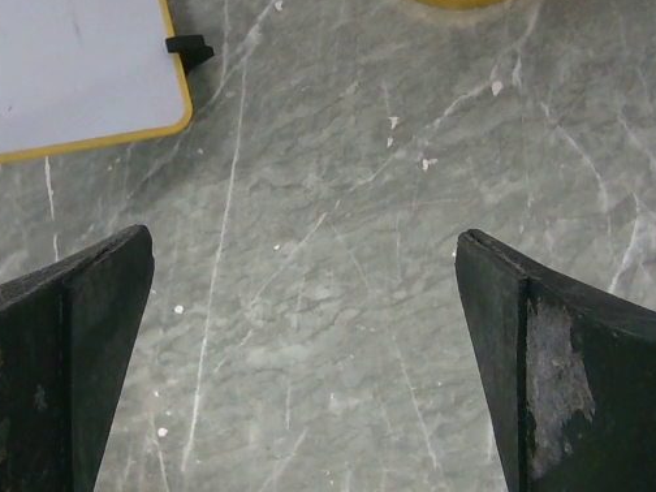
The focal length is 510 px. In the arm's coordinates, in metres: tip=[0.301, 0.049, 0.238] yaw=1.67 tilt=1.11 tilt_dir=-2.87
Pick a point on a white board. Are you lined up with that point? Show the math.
White board: pixel (34, 24)
Spot straight below the gripper: (423, 261)
Gap right in the image ≈ -0.289 m
Gap up in the image ≈ 0.187 m
Image right, in the arm's axes = (cos(yaw), sin(yaw)) = (cos(1.67), sin(1.67)) = (-0.099, 0.995)
Image up, in the arm's axes = (-sin(yaw), cos(yaw)) = (-0.995, -0.099)
Move = gap right * image right + gap up * image up = -0.289 * (-0.099, 0.995) + 0.187 * (-0.995, -0.099) = (-0.157, -0.306) m
New position = tip + move = (0.301, 0.049) + (-0.157, -0.306) = (0.144, -0.257) m
Distance to move = sqrt((-0.157)^2 + (-0.306)^2) = 0.344 m
Lined up (within 0.02 m)? 0.344 >= 0.02, so no
